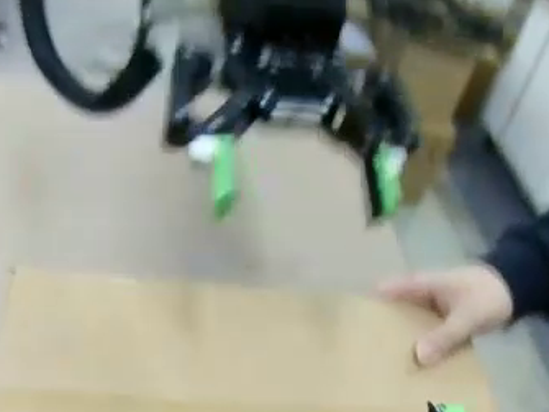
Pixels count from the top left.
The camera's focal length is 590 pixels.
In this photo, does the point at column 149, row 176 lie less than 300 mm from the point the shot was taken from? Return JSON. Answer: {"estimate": false}
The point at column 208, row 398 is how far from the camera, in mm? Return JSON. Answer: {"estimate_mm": 338}
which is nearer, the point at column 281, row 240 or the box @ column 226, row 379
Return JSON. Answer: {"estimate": "box @ column 226, row 379"}
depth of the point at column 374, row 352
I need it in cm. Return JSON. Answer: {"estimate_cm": 40.2}
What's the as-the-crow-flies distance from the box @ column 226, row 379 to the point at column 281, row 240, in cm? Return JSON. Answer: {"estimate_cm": 28.6}
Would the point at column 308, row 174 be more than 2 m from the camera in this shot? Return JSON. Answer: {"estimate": false}
